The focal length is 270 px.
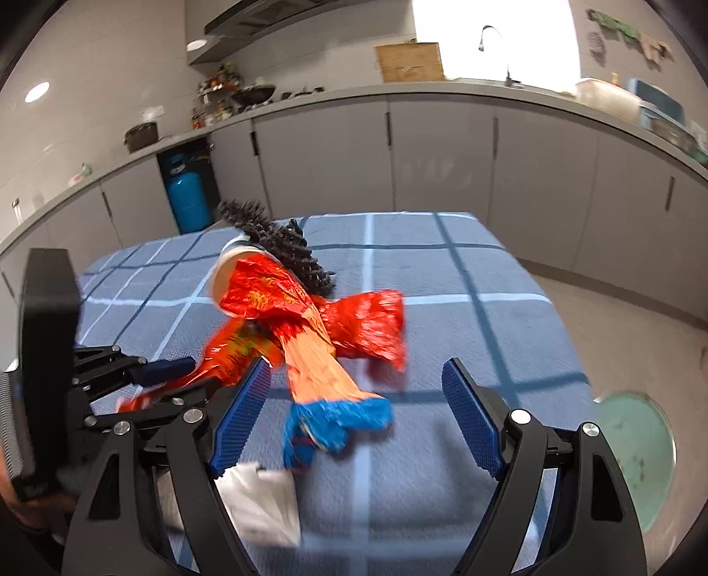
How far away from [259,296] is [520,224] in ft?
3.578

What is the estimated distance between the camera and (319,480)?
0.445 ft

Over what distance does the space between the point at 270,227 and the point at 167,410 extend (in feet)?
0.569

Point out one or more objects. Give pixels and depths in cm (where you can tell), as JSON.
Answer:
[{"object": "green round stool", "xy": [637, 448]}, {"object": "blue gas cylinder", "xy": [188, 200], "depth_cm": 154.7}, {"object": "orange-and-blue wrapper", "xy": [328, 399], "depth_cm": 13.8}]

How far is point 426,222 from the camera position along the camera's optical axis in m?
0.390

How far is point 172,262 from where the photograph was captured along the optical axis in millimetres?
390

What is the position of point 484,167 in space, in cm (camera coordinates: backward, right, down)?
(-89.2, 49.9, -47.6)

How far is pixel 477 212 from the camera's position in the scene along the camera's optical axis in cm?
101.9

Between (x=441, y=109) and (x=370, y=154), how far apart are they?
1.243 feet

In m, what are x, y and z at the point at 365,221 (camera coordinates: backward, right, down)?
(-0.406, 0.016, -0.106)

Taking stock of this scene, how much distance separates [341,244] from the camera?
13.99 inches

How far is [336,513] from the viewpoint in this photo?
0.384 ft

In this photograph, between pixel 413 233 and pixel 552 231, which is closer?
pixel 413 233

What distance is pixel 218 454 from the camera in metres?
0.061

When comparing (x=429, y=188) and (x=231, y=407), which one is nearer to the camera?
(x=231, y=407)

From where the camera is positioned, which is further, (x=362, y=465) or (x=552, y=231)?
(x=552, y=231)

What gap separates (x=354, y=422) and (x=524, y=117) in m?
1.075

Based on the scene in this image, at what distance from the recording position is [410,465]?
0.452 feet
